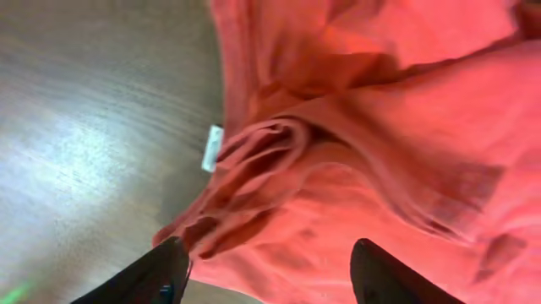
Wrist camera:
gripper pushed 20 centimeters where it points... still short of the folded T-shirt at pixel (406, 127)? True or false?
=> false
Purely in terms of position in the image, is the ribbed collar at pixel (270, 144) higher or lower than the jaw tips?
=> higher
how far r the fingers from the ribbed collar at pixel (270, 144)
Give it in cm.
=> 6.3 centimeters
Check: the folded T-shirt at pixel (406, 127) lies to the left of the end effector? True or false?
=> false
